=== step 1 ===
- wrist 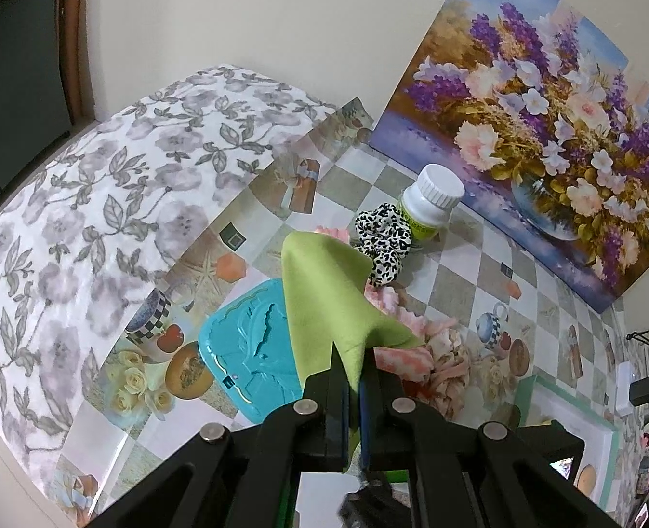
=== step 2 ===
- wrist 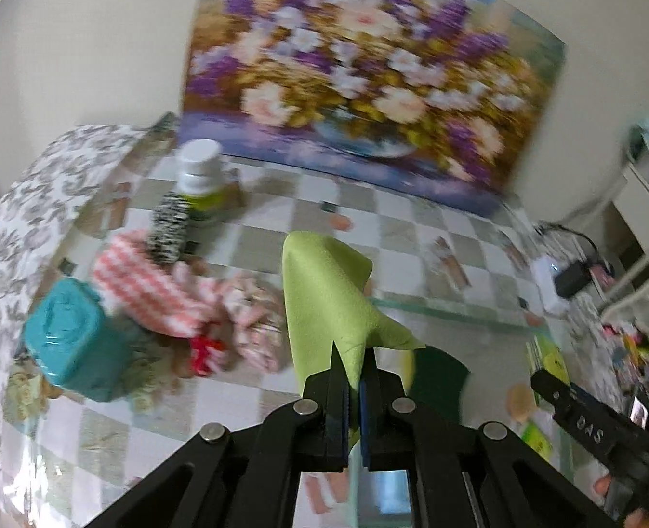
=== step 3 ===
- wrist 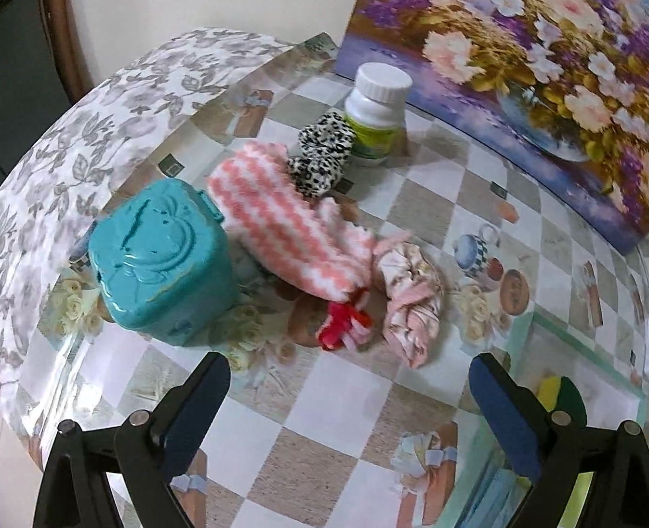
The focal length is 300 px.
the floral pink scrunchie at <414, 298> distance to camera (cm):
20
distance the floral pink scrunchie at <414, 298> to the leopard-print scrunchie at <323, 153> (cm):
15
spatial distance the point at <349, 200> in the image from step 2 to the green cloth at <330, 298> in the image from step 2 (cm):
34
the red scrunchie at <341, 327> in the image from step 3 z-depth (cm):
20
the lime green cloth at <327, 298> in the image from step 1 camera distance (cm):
12
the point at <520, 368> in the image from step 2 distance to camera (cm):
32
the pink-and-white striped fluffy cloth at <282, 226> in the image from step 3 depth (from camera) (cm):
24
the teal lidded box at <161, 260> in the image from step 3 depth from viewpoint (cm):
14
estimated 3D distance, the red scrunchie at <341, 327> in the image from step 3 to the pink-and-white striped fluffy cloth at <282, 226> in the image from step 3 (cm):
9
